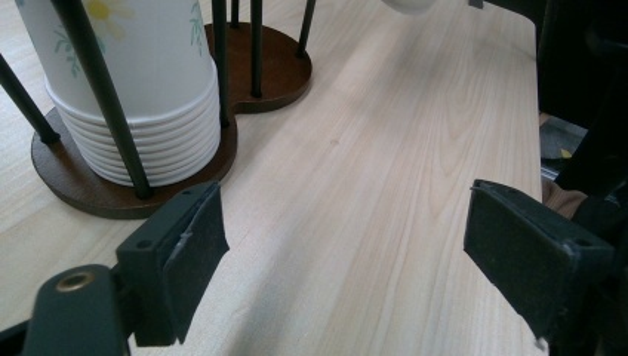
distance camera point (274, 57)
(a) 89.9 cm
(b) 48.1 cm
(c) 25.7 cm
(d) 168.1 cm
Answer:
c
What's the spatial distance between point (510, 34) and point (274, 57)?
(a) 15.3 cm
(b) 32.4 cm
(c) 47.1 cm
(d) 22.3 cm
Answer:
b
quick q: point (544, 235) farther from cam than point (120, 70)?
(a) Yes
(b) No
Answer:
b
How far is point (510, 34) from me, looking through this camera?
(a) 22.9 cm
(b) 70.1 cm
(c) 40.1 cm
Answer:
c
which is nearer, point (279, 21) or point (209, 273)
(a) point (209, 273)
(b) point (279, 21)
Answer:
a
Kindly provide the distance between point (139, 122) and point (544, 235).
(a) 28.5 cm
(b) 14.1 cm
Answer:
b
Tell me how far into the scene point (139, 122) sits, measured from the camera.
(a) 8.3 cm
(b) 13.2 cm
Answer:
b
